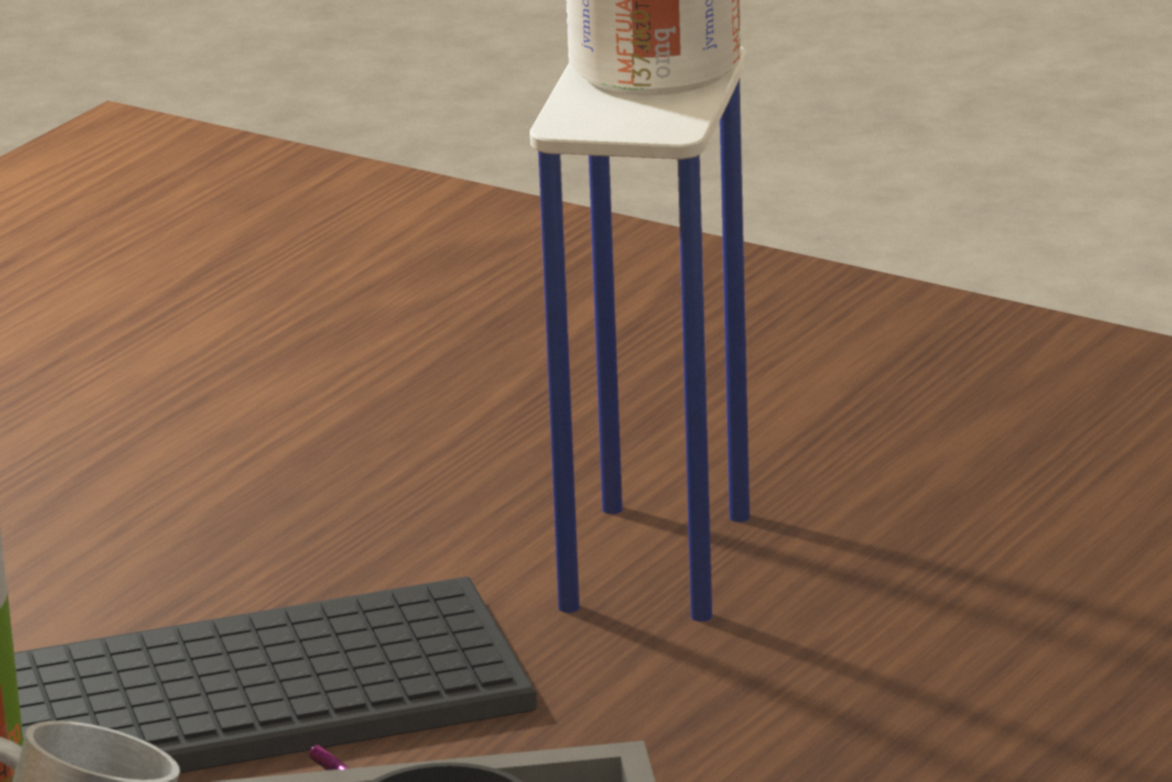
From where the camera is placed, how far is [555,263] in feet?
7.148

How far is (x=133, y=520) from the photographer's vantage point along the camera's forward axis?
238.0 centimetres

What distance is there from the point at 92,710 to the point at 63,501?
266mm

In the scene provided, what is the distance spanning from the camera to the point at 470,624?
7.286 ft

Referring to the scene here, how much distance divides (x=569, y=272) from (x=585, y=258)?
0.074 feet

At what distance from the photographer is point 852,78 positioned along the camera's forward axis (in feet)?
17.049

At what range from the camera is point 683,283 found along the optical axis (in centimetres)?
217.0

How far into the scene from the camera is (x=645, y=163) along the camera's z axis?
4978 mm

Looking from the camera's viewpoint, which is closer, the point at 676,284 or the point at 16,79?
the point at 676,284

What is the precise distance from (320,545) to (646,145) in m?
0.344

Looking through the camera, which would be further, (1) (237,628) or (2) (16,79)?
(2) (16,79)

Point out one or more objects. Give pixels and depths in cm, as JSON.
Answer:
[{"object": "keyboard", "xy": [287, 676], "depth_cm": 217.9}]

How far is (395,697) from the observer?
215.5cm

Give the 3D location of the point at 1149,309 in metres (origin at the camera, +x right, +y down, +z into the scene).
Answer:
(0.595, -0.087, 4.563)

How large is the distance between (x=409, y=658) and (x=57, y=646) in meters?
0.185

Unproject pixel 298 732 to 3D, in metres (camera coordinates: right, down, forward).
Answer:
(-0.142, 0.169, 2.137)

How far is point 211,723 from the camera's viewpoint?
2138 millimetres
